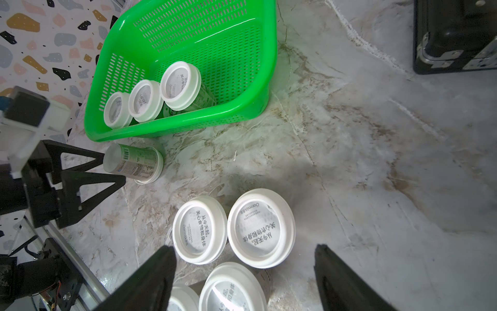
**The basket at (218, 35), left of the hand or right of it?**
left

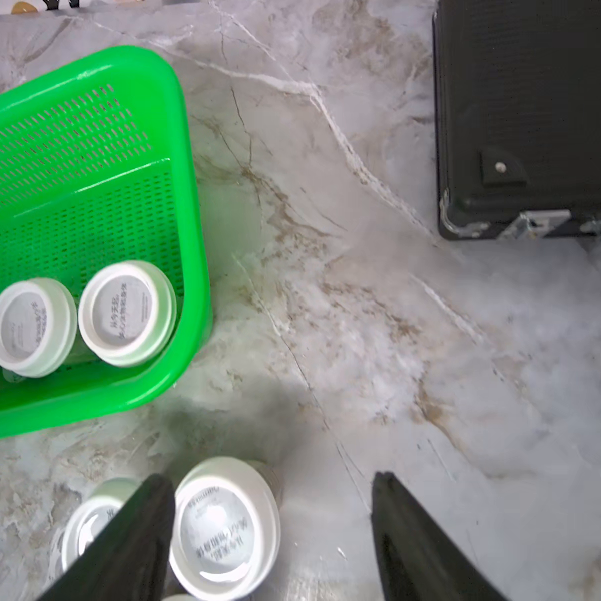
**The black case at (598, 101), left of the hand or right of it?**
right

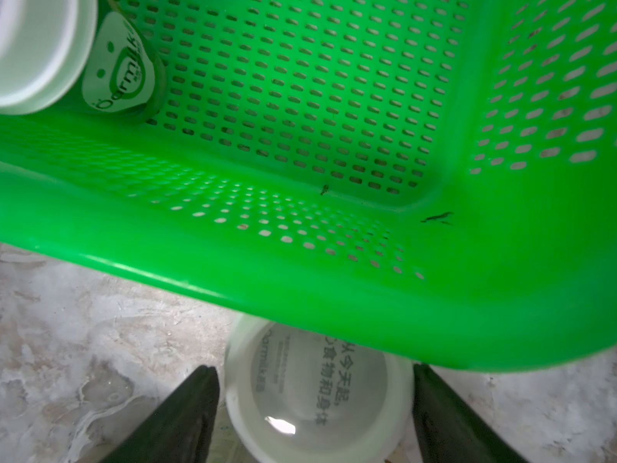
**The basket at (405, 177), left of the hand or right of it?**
right

